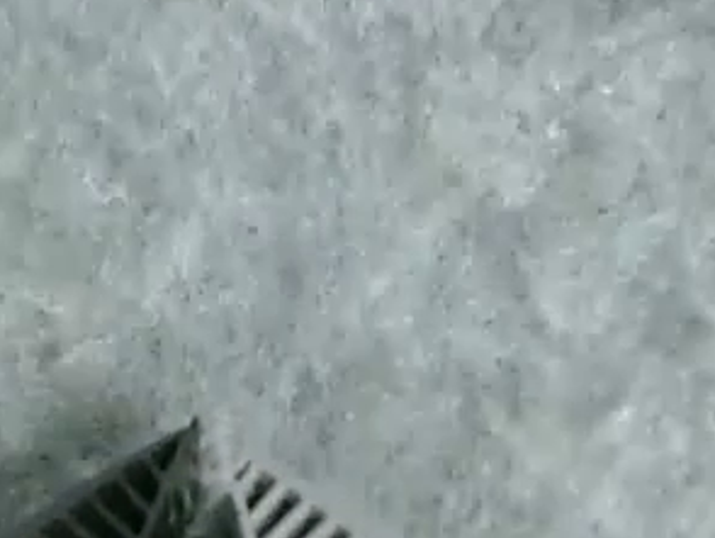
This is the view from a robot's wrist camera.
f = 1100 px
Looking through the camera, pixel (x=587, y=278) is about 14.3 centimetres away.
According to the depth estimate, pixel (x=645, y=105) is 14.8 centimetres from the camera.
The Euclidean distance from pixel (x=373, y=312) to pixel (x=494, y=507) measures 2.9 centimetres.
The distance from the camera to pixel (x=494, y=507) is 13.7 centimetres.
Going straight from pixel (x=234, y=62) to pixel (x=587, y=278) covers 5.6 centimetres.
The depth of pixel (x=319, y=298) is 14.5 centimetres.
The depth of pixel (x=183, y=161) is 15.1 centimetres.
